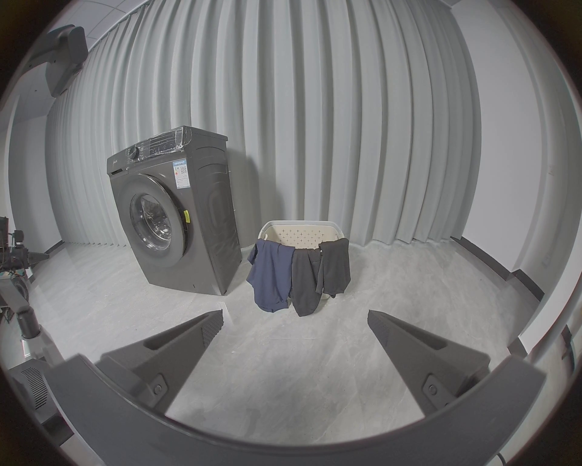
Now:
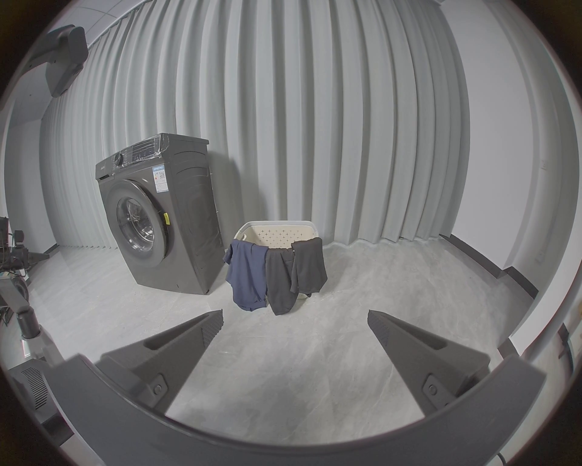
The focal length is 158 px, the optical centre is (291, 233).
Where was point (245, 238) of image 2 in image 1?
[267, 238]
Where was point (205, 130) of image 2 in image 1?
[223, 127]
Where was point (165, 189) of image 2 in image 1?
[187, 185]
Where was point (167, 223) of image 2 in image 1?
[187, 221]
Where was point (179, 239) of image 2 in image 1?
[199, 238]
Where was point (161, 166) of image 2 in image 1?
[183, 160]
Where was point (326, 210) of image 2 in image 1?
[343, 211]
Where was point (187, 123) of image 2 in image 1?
[203, 119]
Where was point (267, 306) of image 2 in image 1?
[290, 307]
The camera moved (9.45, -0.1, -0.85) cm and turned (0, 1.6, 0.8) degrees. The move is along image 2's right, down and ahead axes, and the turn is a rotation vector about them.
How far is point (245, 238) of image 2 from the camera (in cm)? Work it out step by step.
In image 1: (267, 238)
Lens distortion: small
With the camera's turn undone = (267, 238) rotated by (0, -1.6, -0.8) degrees = (263, 238)
Parallax in x = 263 − 245 = 18 px
Pixels from centre = 263 − 291 = -28 px
Depth = (focal length × move right − pixels from centre × move ahead) / parallax = (158 × 9.45 − (-28) × (-0.85)) / 18 = (1493.1 − 23.8) / 18 = 1469.3 / 18 = 81.6 cm
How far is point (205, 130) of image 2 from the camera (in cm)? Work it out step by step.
In image 1: (223, 127)
Lens distortion: too large to triangulate
Depth ≈ 85.4 cm
